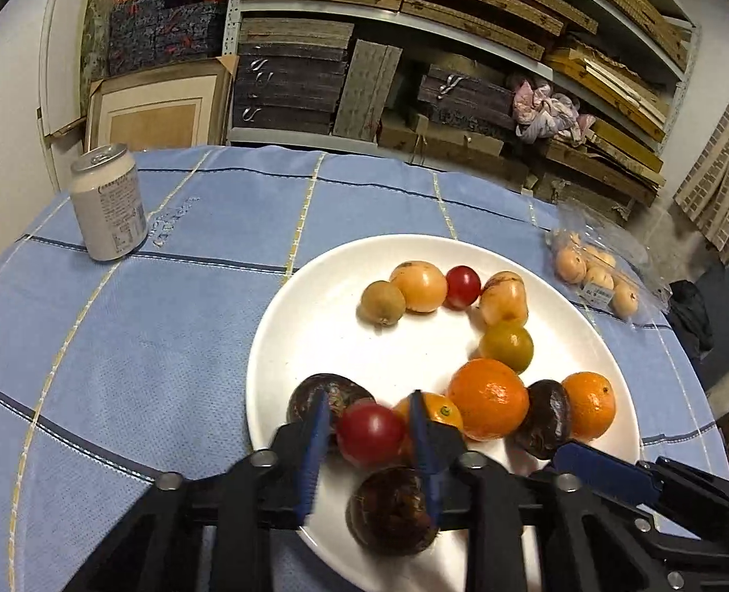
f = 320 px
I want to know how far the small kiwi at x=381, y=303 is from the camera.
Options: 20.0 centimeters | 13.2 centimeters
Answer: 20.0 centimeters
Need to know if pixel x=188, y=102 is further from the camera than the white plate at x=316, y=327.
Options: No | Yes
Answer: Yes
For this image, determine the depth of pixel x=177, y=428.
Options: 14.2 centimeters | 7.8 centimeters | 25.7 centimeters | 46.7 centimeters
Answer: 14.2 centimeters
Answer this for the image: the drink can at x=108, y=203 closer to the camera than the red cherry tomato at x=371, y=434?
Options: No | Yes
Answer: No
depth of the blue checked tablecloth at x=134, y=359
Options: 16.4 centimeters | 8.3 centimeters
Answer: 16.4 centimeters
Compared with pixel x=356, y=54, is pixel x=493, y=414 farther from the camera?
Options: Yes | No
Answer: No
Need depth of pixel x=442, y=550 from the camera.
Options: 31.4 centimeters | 19.0 centimeters | 51.7 centimeters | 11.5 centimeters
Answer: 11.5 centimeters
